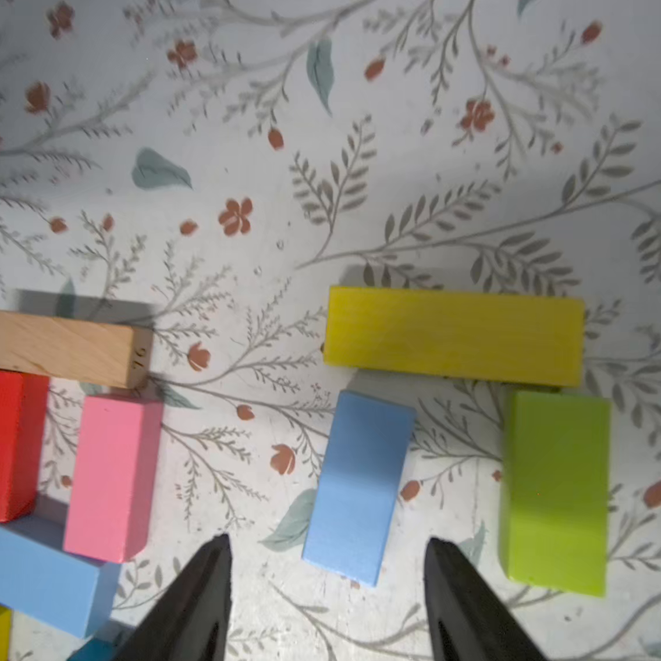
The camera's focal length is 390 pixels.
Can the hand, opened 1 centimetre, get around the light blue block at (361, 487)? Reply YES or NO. NO.
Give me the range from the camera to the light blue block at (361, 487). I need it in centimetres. That's 14.2 centimetres.
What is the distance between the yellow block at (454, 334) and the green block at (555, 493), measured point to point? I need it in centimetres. About 5.9 centimetres.
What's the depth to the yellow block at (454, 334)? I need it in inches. Roughly 5.5 inches from the viewpoint.
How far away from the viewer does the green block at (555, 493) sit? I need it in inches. About 5.1 inches from the camera.
